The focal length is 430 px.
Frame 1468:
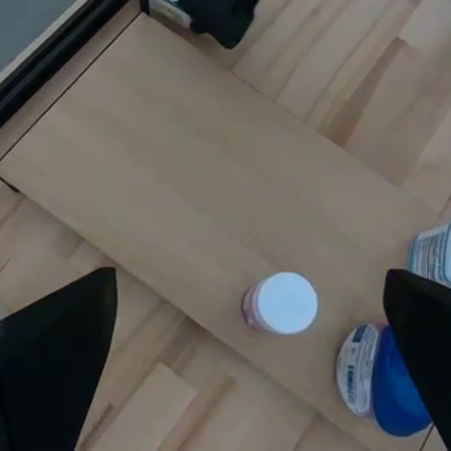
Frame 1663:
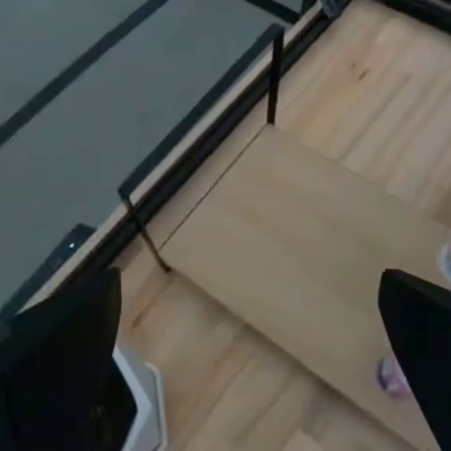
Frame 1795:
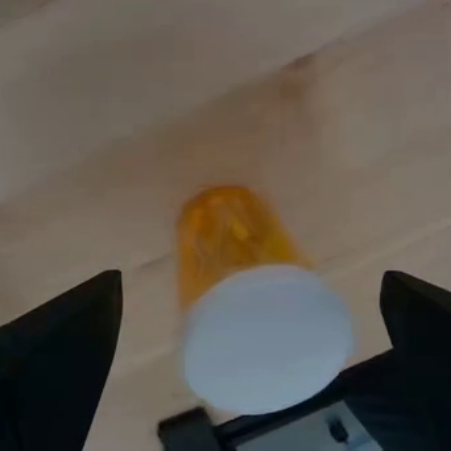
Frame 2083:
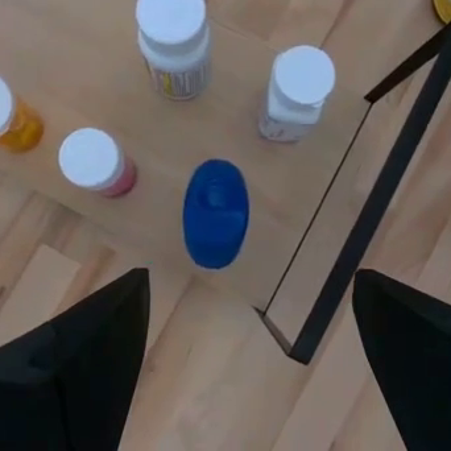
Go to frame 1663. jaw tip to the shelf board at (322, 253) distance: 32.2 cm
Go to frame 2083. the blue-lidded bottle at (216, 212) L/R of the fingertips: left
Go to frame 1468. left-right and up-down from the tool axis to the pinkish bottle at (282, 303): right by 2.9 cm; down by 8.5 cm
